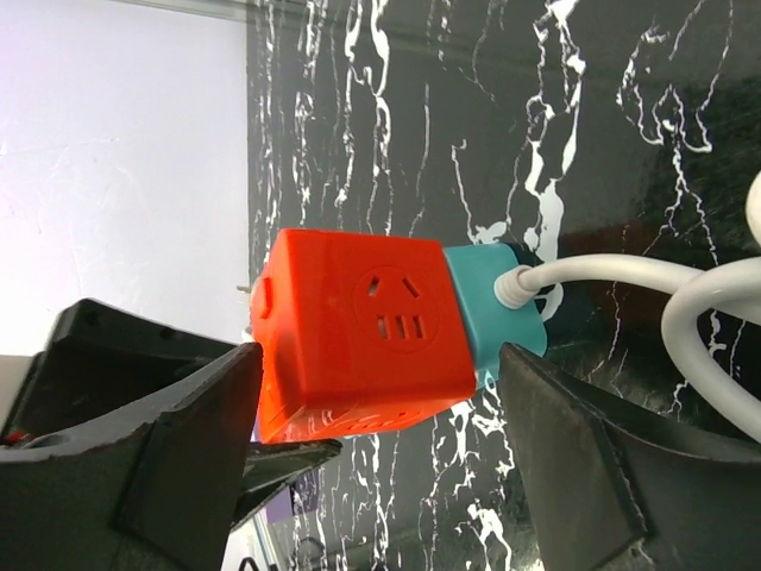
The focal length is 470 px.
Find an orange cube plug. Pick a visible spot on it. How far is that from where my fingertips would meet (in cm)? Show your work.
Where the fingertips would meet: at (379, 351), depth ≈ 14.9 cm
Orange cube plug: at (358, 321), depth ≈ 14.3 cm
Ahead = object depth - fingertip depth = 14.3 - 14.9 = -0.6 cm
Right of the fingertips ≈ -0.6 cm
Down from the fingertips ≈ -1.0 cm
Distance = sqrt(ahead^2 + right^2 + down^2) = sqrt((-0.6)^2 + (-0.6)^2 + (-1.0)^2) = 1.3 cm
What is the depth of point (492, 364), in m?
0.16
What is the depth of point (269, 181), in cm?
51.8
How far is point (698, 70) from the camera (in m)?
0.12
